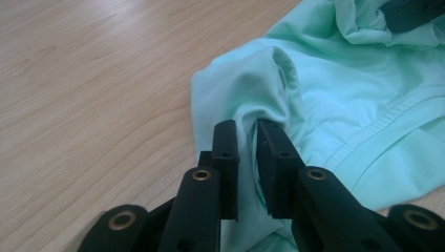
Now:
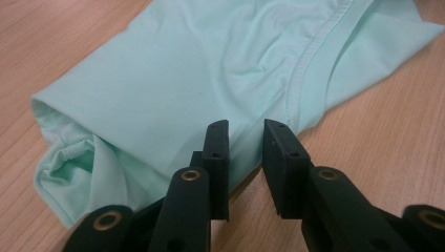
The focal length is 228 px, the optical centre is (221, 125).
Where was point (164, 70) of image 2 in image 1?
hidden
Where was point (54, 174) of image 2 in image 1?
hidden
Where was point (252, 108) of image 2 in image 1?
hidden
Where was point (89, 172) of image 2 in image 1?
hidden
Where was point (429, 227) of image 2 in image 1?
on the gripper
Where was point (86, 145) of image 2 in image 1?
hidden
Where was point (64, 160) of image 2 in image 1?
hidden
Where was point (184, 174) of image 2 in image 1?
on the gripper
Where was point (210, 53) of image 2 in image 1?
hidden
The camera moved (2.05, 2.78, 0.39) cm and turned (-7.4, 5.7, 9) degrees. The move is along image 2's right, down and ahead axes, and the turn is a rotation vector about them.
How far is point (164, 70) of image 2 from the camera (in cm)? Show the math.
Match in image 1: hidden, so can't triangulate
Estimated depth ~ 13.4 cm
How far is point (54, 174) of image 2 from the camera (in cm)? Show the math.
Match in image 1: hidden, so can't triangulate
Estimated depth ~ 9.5 cm
